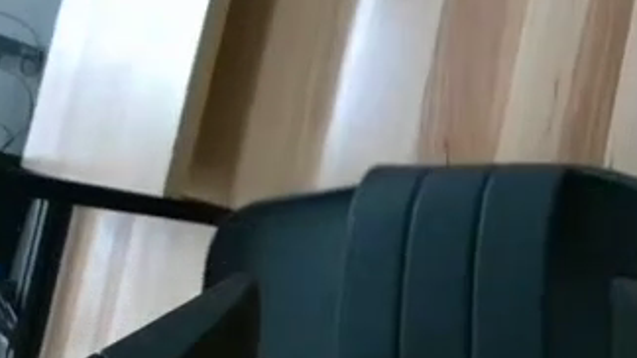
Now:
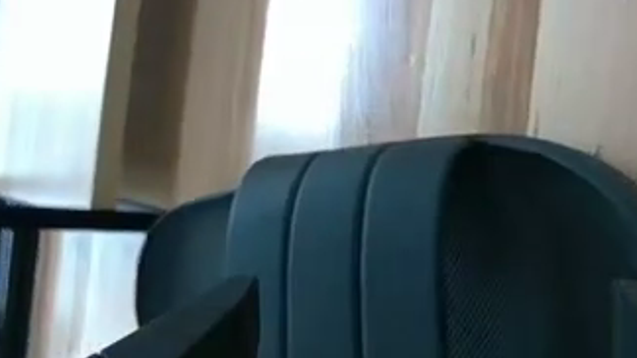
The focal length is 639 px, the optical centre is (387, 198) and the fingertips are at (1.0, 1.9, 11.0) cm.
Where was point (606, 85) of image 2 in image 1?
out of view
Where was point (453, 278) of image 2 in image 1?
[557, 281]
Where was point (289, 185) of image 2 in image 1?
[408, 194]
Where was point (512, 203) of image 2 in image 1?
[600, 226]
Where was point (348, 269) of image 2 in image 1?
[463, 267]
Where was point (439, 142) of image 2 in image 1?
[540, 169]
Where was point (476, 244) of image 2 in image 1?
[567, 257]
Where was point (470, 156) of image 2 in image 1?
[568, 183]
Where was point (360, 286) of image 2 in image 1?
[472, 283]
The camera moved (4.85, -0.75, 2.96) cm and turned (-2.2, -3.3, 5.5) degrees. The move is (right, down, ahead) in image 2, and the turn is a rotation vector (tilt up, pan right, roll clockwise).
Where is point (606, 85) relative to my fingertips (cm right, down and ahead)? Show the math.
Match in image 1: out of view, so can't triangulate
Estimated depth: about 18.9 cm
Right of the camera = (x - centre x) * depth / focal length = (606 - 387) * 18.9 / 639 = 6.5 cm
Down from the camera = (y - centre y) * depth / focal length = (85 - 198) * 18.9 / 639 = -3.3 cm
From the fingertips = (right, down, depth) - fingertips = (6.5, -3.3, 18.9) - (1.0, 1.9, 11.0) = (5.5, -5.2, 7.9) cm
Between the fingers? no
